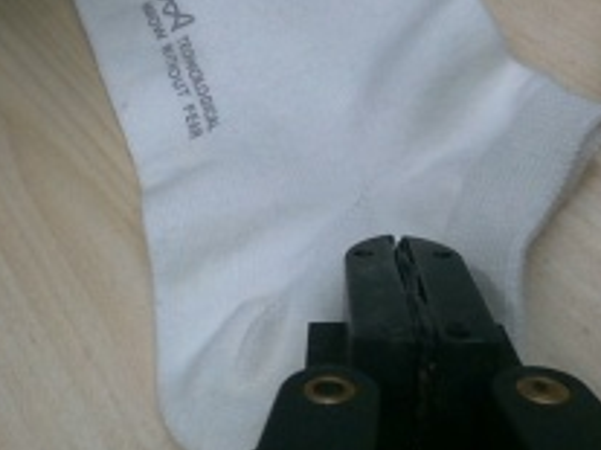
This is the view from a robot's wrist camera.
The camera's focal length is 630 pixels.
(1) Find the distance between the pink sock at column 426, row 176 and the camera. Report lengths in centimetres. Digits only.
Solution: No pink sock in this image
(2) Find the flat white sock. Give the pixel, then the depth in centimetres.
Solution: column 291, row 88, 12.8 cm
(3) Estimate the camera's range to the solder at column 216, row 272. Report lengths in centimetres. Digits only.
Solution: Not in frame
